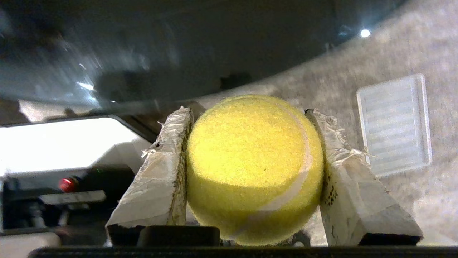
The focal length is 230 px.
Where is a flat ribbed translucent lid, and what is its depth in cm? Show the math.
Location: (394, 125)
Edges: (389, 80), (402, 171)
Apparent size = √((402 − 389)² + (171 − 80)²) = 92 px
True size ≈ 27.0 cm
Depth = focal length × true size ÷ apparent size = 230 × 27.0 ÷ 92 = 67.5 cm
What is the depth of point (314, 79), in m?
0.643
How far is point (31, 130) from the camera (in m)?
0.681
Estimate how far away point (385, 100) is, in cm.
64.4
